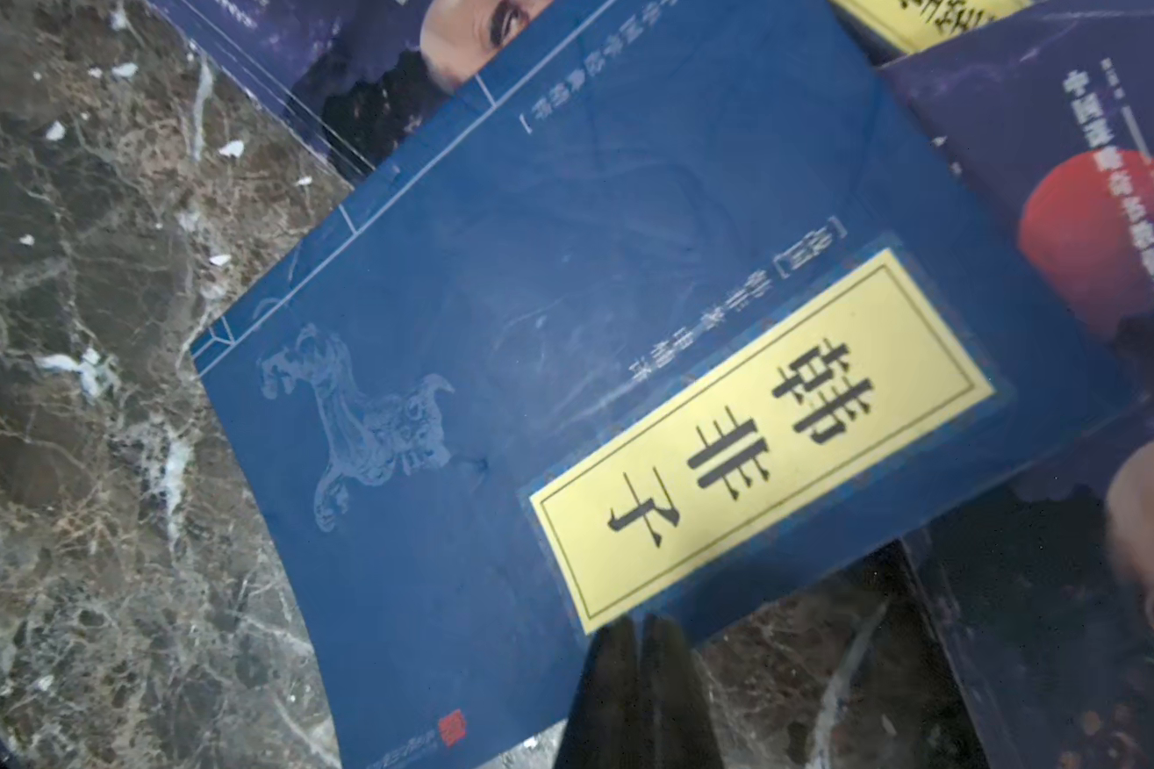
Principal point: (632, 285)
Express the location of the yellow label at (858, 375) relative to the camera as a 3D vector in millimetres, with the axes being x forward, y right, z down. (112, 43, 10)
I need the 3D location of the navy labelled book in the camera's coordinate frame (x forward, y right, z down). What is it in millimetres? (127, 7, 5)
